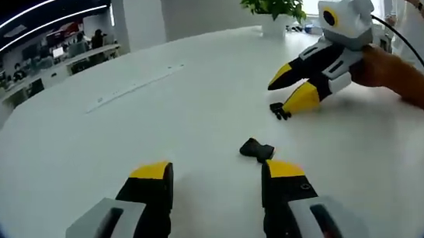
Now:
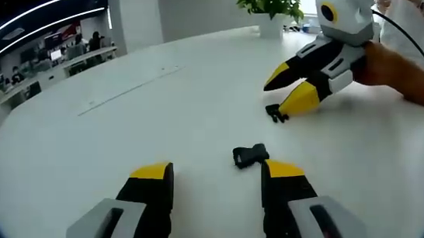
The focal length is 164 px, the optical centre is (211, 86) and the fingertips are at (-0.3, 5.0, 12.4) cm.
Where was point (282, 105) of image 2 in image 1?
[285, 103]
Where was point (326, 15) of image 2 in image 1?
[328, 19]
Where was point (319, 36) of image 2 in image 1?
[321, 39]
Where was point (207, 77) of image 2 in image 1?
[213, 76]
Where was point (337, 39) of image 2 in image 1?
[338, 42]
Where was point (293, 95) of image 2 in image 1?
[296, 95]
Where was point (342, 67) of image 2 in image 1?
[341, 69]
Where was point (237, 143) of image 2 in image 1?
[242, 139]
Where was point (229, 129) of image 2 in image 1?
[232, 127]
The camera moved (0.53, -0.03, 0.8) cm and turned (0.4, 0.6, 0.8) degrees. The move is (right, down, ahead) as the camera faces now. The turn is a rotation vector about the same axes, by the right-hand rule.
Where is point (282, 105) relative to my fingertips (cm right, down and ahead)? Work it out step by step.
Same point in image 1: (285, 103)
Lens distortion: small
Corrected for the turn = (285, 103) rotated by (-0.4, -0.6, -0.8) degrees = (283, 103)
Parallax in y = 103 - 105 = -2 px, too small to triangulate
Depth by eye ≈ 17.5 cm
Right of the camera ≈ 8.1 cm
Down from the camera ≈ 2.1 cm
Offset = (right, down, depth) - fingertips = (8.1, 2.1, 17.5) - (-0.3, 5.0, 12.4) = (8.4, -2.9, 5.1) cm
Would the fingertips close on that exact spot? no
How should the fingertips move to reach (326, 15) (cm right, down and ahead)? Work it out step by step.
Same point in image 1: (328, 19)
Lens distortion: too large to triangulate
Depth by eye ≈ 15.7 cm
Right of the camera ≈ 14.7 cm
Down from the camera ≈ -9.1 cm
Offset = (right, down, depth) - fingertips = (14.7, -9.1, 15.7) - (-0.3, 5.0, 12.4) = (15.0, -14.1, 3.3) cm
Would the fingertips close on that exact spot? no
